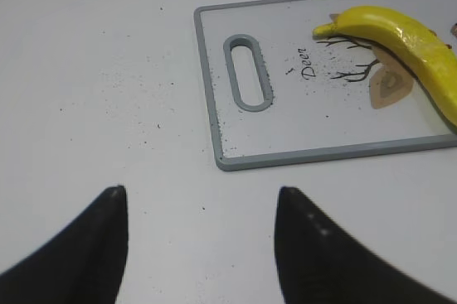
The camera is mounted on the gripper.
Operator: How far is the cutting board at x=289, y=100 beyond where the jaws currently end, along the gripper axis? Use mm.
Robot: approx. 284 mm
Operator: Looking at the image, how far left or right of the fingertips is the cutting board? Use mm.
Robot: right 92 mm
